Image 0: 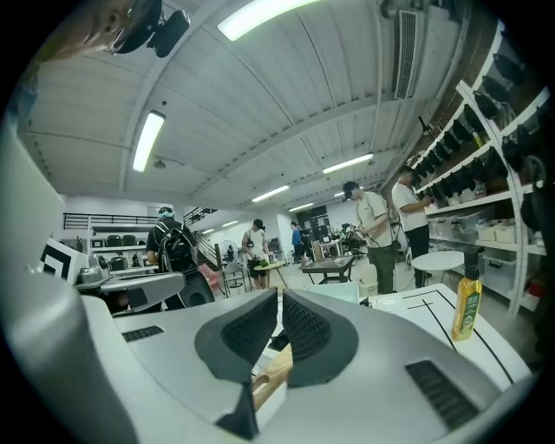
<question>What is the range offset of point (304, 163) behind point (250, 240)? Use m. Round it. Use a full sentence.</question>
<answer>The front-to-back separation from point (250, 240) back to point (304, 163) is 0.7 meters.</answer>
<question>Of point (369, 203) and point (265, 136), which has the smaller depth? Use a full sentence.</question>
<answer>Between point (369, 203) and point (265, 136), the one that comes first in depth is point (369, 203).</answer>
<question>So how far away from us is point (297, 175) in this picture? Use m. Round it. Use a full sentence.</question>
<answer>Point (297, 175) has a depth from the camera of 4.0 meters.</answer>
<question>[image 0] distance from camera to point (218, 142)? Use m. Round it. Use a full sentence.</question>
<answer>The z-distance from the camera to point (218, 142) is 2.1 meters.</answer>
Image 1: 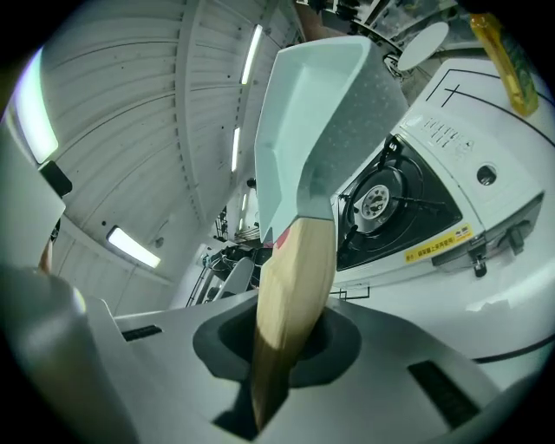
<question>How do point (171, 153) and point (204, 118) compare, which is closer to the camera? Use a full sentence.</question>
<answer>Of point (204, 118) and point (171, 153), the one nearer the lens is point (171, 153).</answer>
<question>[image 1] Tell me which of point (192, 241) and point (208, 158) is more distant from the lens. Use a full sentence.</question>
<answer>Ranking point (192, 241) and point (208, 158) by depth, the farther comes out as point (192, 241).</answer>
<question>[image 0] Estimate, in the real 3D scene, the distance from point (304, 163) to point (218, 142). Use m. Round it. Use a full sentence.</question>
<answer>The 3D distance between point (304, 163) and point (218, 142) comes to 2.2 meters.</answer>
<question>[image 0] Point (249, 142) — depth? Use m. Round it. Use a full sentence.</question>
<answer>Point (249, 142) appears at a camera distance of 2.3 meters.</answer>
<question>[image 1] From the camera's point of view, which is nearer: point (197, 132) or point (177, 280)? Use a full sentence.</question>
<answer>From the camera's viewpoint, the closer of point (197, 132) and point (177, 280) is point (197, 132).</answer>
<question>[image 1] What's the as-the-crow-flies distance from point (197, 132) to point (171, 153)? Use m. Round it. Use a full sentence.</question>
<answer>Measured in 3D, the distance from point (197, 132) to point (171, 153) is 0.7 meters.</answer>
